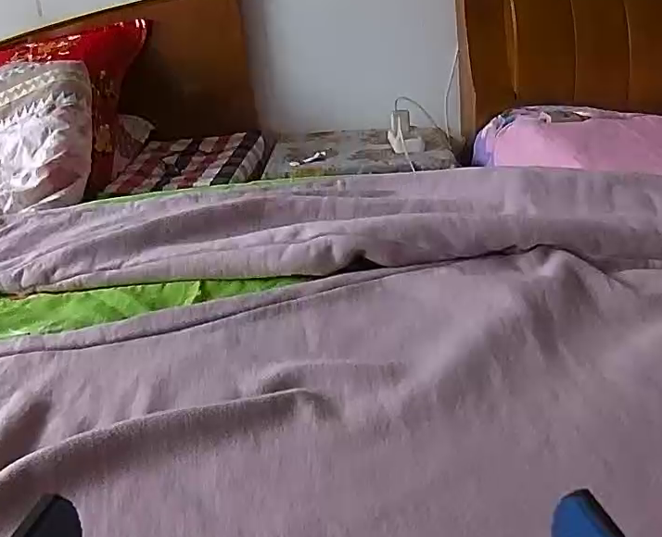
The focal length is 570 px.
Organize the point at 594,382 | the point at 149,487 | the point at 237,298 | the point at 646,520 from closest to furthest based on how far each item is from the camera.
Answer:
the point at 646,520, the point at 149,487, the point at 594,382, the point at 237,298

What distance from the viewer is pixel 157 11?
149.4cm

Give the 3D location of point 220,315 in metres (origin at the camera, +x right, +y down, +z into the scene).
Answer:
(-0.068, 0.028, 0.345)

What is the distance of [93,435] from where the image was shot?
243 mm

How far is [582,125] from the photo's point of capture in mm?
1236

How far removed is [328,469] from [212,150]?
4.533ft

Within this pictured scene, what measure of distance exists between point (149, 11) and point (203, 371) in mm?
1513

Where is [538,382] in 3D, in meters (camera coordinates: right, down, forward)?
(0.104, 0.055, 0.269)

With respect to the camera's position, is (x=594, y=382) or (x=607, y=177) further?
(x=607, y=177)

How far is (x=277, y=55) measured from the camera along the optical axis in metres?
1.603

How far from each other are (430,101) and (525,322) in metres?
1.469

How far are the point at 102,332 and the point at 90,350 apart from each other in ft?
0.052

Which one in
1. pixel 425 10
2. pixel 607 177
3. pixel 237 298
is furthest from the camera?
pixel 425 10

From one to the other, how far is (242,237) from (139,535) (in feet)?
0.800

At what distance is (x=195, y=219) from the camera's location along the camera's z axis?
1.515 ft

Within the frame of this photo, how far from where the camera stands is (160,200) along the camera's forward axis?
1.898ft

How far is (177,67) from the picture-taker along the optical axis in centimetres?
157.0

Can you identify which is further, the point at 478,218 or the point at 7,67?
the point at 7,67

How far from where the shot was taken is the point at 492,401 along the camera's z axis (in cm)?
26.1

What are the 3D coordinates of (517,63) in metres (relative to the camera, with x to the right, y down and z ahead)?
(0.515, -0.581, 1.469)

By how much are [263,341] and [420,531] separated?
15.7 cm

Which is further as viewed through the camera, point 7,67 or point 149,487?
point 7,67

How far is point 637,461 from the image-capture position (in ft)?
0.694
